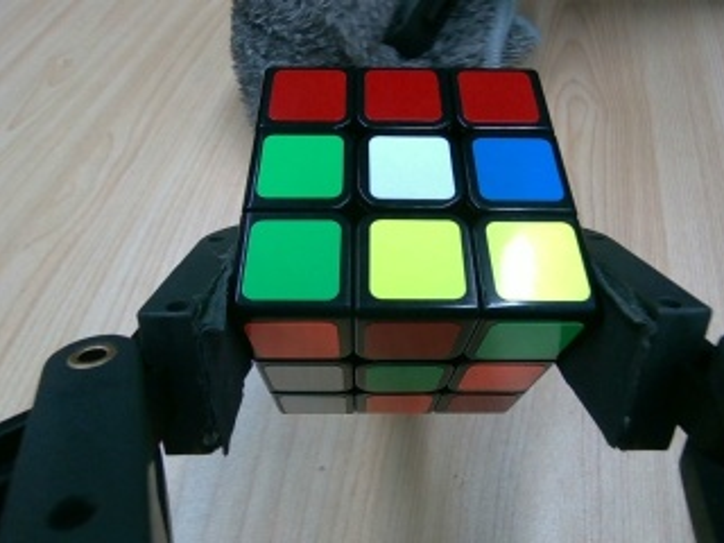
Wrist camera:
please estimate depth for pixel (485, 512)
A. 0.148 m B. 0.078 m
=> A
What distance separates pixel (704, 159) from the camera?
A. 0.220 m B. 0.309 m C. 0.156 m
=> A
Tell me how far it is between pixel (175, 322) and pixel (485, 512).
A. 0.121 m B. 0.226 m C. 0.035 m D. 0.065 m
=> A
